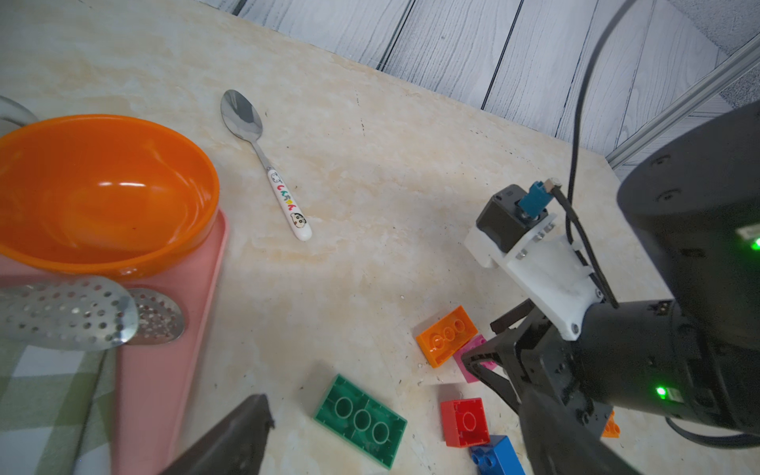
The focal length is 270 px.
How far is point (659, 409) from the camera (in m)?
0.123
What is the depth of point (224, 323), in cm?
20.3
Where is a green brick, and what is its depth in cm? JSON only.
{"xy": [349, 413], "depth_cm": 19.1}
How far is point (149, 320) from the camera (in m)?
0.176
